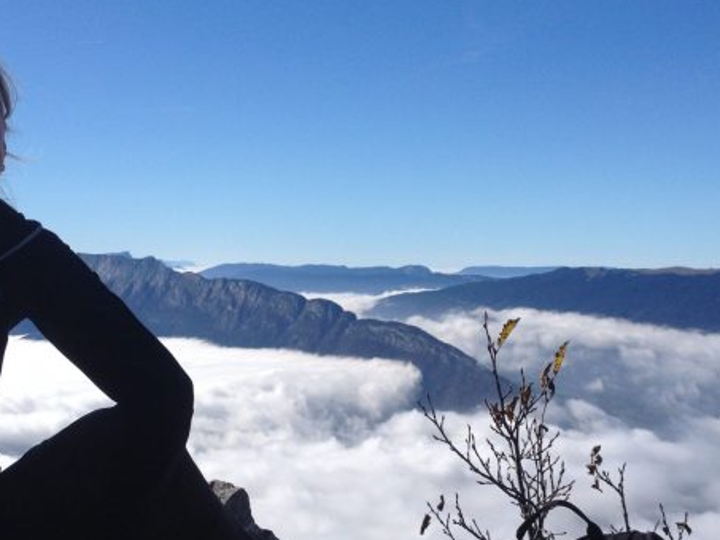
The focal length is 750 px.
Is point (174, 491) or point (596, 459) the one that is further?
point (596, 459)

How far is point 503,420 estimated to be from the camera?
672cm

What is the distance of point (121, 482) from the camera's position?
10.5 ft

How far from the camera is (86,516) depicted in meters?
3.11

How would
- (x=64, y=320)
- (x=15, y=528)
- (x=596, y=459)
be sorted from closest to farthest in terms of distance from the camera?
(x=15, y=528), (x=64, y=320), (x=596, y=459)

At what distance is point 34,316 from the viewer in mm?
3840

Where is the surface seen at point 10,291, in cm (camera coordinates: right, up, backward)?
(-177, -11, -378)

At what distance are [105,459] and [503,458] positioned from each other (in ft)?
15.0

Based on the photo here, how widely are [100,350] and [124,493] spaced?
0.78 metres

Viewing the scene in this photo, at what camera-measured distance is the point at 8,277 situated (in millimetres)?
3773

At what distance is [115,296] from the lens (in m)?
3.78

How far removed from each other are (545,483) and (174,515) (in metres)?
4.74

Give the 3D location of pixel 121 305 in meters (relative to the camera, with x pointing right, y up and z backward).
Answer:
(-1.20, -0.18, -3.78)

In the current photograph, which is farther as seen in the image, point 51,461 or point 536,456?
point 536,456

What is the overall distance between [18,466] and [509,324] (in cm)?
358

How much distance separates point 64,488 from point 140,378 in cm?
60

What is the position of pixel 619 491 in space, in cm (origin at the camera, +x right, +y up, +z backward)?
(236, -203, -696)

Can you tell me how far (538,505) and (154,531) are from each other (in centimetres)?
377

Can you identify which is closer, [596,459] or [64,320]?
[64,320]

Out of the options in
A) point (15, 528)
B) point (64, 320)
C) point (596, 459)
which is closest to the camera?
point (15, 528)

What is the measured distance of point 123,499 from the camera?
3.17 meters

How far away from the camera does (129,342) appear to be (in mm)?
3653

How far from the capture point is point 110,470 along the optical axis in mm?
3180
